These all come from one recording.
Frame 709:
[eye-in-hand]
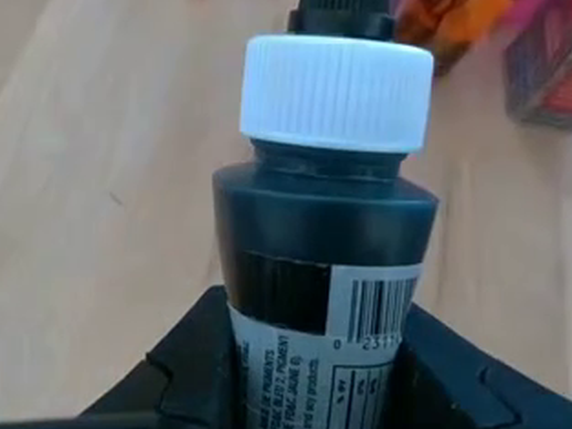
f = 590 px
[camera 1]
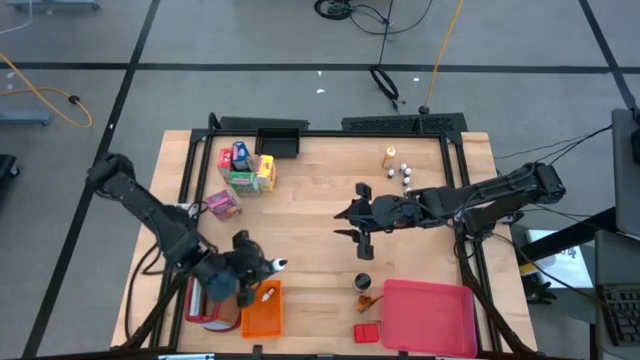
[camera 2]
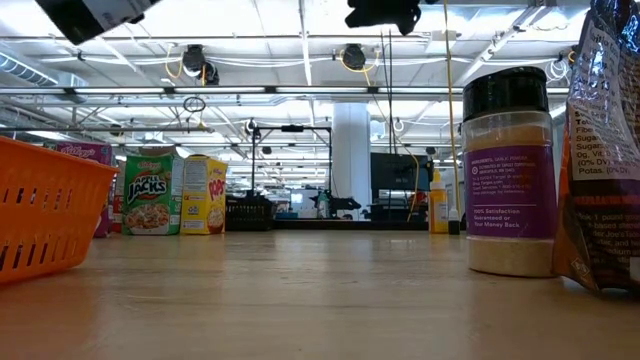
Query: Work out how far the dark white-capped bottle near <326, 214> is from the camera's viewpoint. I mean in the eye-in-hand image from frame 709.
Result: 7 centimeters
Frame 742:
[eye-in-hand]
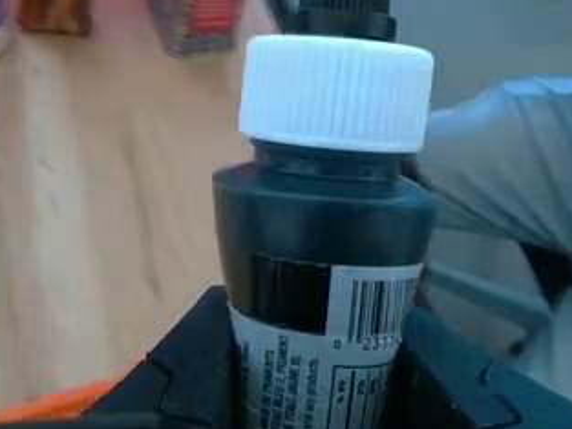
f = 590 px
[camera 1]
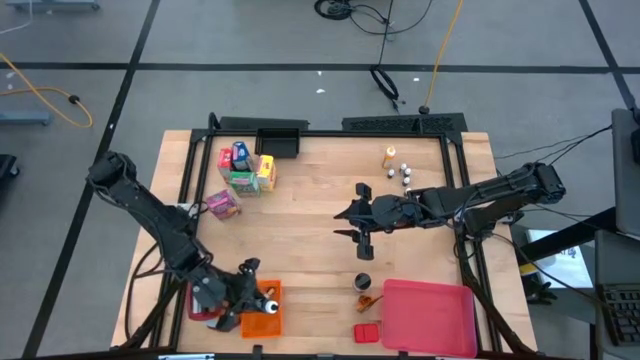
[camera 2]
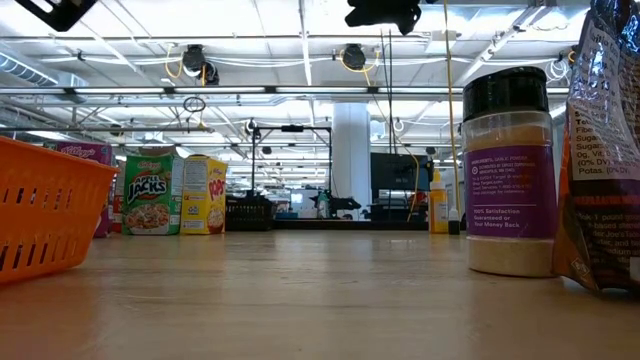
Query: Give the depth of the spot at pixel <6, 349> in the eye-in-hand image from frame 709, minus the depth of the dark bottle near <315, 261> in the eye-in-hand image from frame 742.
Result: 19 centimeters
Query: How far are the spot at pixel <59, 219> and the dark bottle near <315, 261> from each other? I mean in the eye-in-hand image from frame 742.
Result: 23 centimeters
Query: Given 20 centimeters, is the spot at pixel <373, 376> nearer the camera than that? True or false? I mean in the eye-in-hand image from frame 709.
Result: true
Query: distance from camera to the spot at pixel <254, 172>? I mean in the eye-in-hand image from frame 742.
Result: 8 centimeters
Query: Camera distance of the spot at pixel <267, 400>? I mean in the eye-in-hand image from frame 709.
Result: 8 centimeters
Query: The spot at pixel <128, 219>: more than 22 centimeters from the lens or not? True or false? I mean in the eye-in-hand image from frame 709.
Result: true
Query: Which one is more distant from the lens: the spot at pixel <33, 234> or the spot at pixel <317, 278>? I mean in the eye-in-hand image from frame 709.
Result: the spot at pixel <33, 234>
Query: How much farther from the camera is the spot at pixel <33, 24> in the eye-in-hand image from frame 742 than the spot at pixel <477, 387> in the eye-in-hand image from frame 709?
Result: 26 centimeters
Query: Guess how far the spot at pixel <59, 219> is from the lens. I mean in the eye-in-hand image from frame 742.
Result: 28 centimeters
